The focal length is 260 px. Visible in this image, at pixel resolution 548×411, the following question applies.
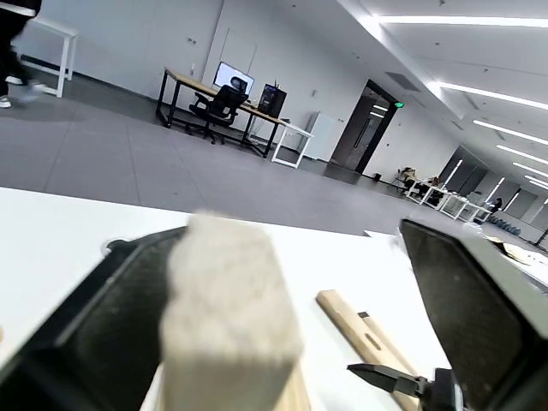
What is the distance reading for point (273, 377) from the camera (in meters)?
0.071

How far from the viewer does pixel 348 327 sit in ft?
1.408

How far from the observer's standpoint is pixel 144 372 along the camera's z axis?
0.209 ft

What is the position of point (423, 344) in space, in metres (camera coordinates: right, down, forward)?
(0.277, 0.252, 0.520)

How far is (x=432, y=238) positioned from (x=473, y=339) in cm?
2.8

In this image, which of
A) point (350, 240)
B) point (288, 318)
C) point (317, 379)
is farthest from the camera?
point (350, 240)

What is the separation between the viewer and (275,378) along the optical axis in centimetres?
7.1

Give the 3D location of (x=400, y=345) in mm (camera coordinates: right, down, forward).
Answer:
(214, 234, 481)

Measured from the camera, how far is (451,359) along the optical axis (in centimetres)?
7.1

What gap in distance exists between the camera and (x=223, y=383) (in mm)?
63

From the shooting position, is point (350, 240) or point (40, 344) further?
point (350, 240)

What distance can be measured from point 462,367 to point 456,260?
27 millimetres

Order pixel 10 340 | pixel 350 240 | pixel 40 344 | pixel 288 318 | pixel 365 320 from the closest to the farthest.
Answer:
pixel 40 344 → pixel 288 318 → pixel 10 340 → pixel 365 320 → pixel 350 240

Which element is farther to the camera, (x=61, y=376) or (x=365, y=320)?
(x=365, y=320)

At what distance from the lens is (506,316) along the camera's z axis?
5.2cm

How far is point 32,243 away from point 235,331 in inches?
15.58

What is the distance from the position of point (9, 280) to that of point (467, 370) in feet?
1.286

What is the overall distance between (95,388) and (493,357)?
80 millimetres

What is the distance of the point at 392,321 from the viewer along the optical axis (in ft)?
1.792

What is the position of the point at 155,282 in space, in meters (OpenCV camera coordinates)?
(-0.033, 0.016, 0.066)

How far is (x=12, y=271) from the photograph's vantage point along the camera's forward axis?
276 millimetres
